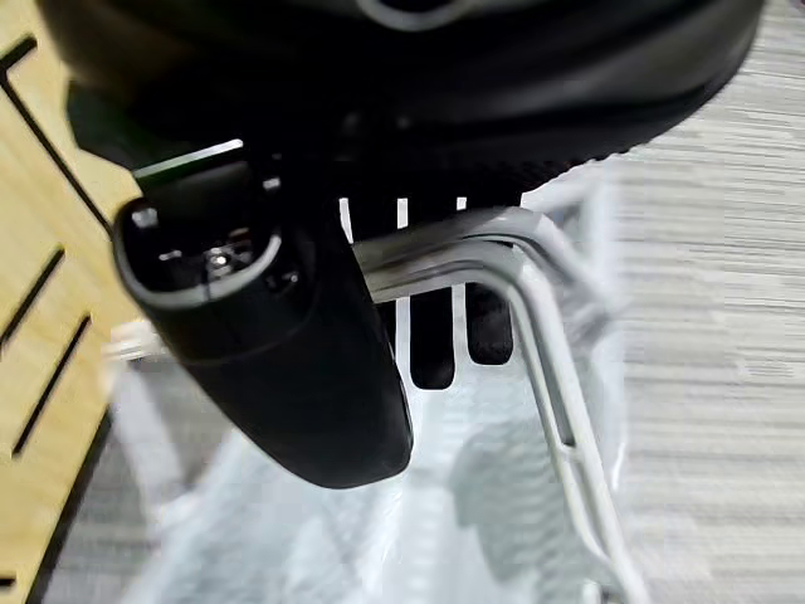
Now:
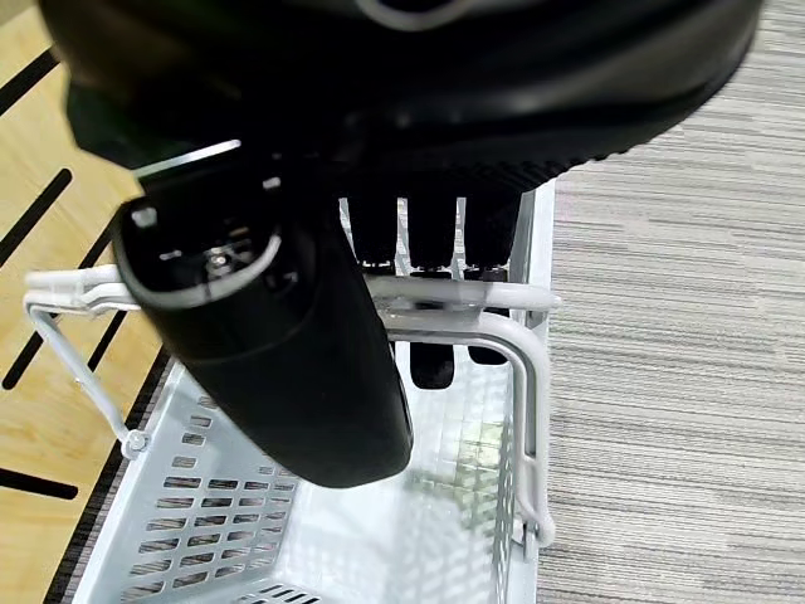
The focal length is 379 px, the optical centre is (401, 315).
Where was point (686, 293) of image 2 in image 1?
[649, 312]
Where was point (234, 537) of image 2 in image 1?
out of view
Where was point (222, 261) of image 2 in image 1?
on the gripper
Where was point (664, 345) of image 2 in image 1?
[633, 366]
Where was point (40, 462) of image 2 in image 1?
out of view
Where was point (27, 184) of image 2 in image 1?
out of view
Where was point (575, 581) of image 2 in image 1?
out of view
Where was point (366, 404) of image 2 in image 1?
on the gripper
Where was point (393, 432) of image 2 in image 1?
on the gripper
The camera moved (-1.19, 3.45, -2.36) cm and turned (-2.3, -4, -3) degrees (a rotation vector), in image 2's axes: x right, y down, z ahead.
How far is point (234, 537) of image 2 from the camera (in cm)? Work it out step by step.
In image 1: out of view, so can't triangulate
Estimated depth ~ 32.3 cm
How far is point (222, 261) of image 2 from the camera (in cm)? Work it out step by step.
In image 1: it moves with the camera, so can't triangulate
Estimated depth ~ 5.4 cm
